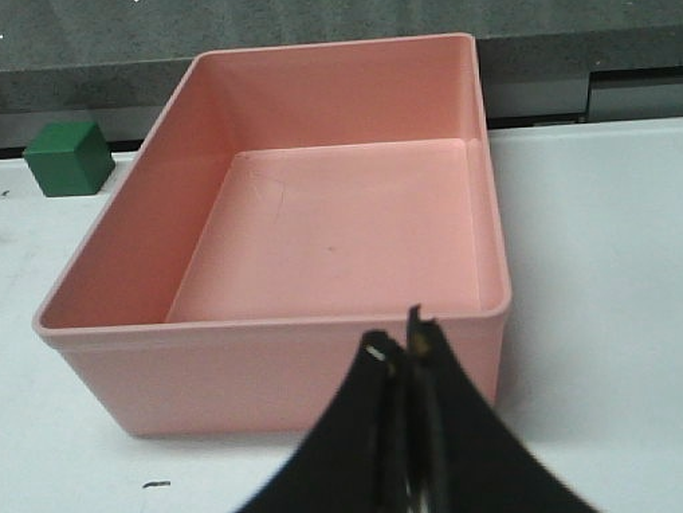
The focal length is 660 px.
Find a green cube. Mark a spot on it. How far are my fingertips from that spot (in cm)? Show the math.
Where the fingertips would meet: pixel (408, 379), depth ≈ 11.7 cm
Green cube: pixel (69, 159), depth ≈ 57.5 cm
Ahead = object depth − fingertip depth = 57.5 − 11.7 = 45.8 cm
Right of the fingertips ≈ -28.1 cm
Down from the fingertips ≈ -6.5 cm
Total distance = √(ahead² + right² + down²) = √(45.8² + (-28.1)² + (-6.5)²) = 54.1 cm
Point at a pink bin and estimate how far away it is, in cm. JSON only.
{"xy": [305, 196], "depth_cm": 55.9}
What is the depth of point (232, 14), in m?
0.67
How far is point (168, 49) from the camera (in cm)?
60.9
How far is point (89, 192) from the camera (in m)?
0.60
